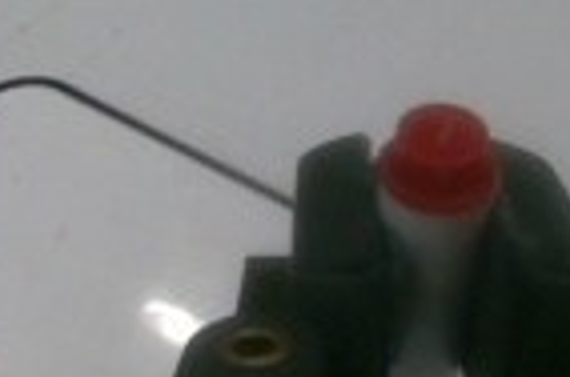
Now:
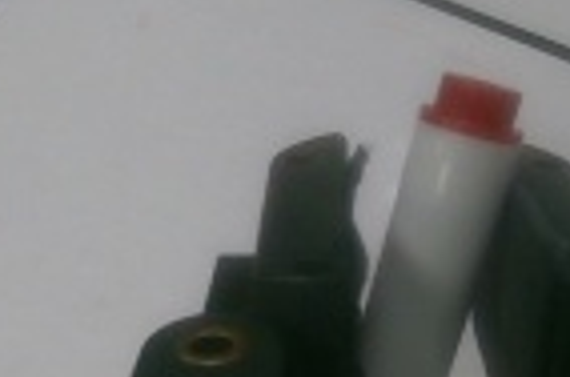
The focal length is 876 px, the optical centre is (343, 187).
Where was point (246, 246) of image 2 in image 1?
out of view
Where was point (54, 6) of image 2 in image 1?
out of view
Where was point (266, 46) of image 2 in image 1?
[201, 274]
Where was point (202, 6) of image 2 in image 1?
[125, 221]
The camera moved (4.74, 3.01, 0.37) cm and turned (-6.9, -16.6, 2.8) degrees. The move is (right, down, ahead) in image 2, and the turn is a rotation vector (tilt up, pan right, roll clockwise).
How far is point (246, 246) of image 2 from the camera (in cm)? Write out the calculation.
Same point in image 1: out of view, so can't triangulate
Depth ≈ 17.8 cm
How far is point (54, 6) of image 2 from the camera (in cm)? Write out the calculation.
Same point in image 1: out of view, so can't triangulate
Depth ≈ 24.9 cm
